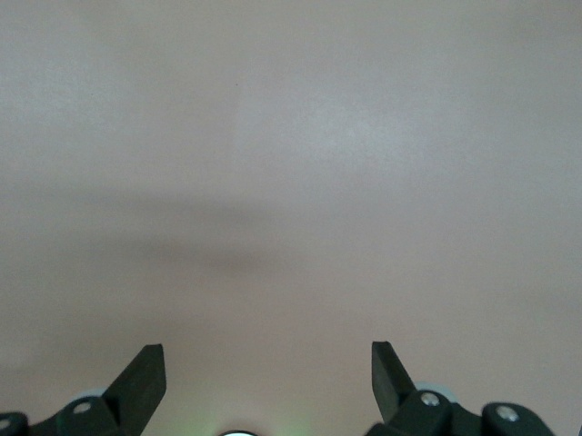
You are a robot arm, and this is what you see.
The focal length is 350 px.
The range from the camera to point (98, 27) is 0.583 m.
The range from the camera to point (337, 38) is 0.587 m.
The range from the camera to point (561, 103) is 0.605 m.
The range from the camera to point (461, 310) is 0.668 m.
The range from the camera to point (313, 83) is 0.599 m.
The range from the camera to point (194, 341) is 0.676 m.
